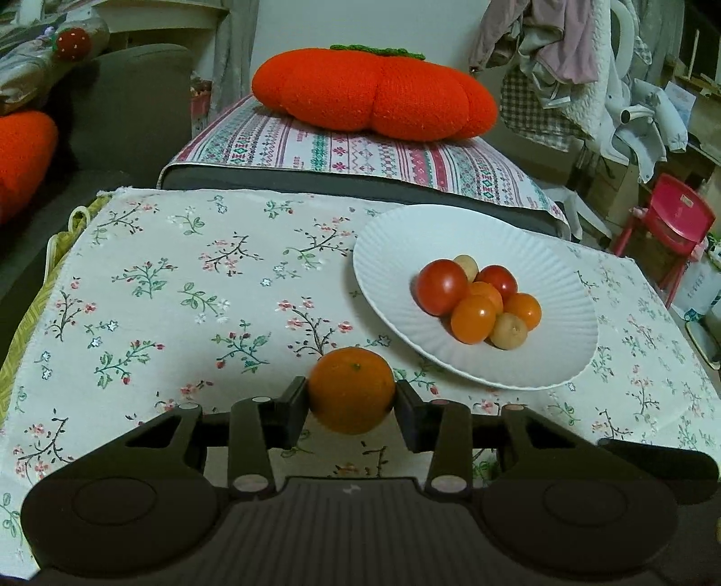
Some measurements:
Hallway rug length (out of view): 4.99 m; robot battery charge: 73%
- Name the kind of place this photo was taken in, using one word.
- Home
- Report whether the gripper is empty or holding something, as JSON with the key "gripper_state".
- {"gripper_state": "holding"}
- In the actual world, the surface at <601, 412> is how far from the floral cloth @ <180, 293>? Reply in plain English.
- The Euclidean distance from the surface at <601, 412> to the floral cloth @ <180, 293> measures 35.4 centimeters.
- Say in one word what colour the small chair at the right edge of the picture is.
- Red
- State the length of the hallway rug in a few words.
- 4.99 m
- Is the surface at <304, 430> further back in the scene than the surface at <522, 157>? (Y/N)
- N.
